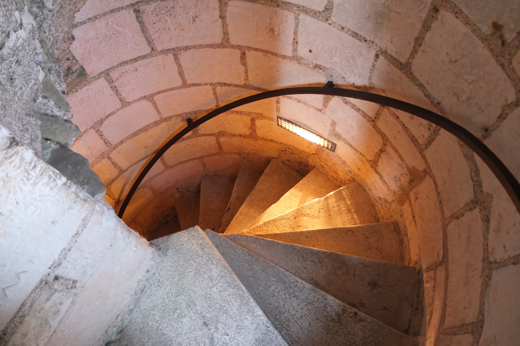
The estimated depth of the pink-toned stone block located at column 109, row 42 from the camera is 1.89 meters.
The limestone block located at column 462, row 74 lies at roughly 1.38 meters from the camera.
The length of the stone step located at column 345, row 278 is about 0.98 meters.
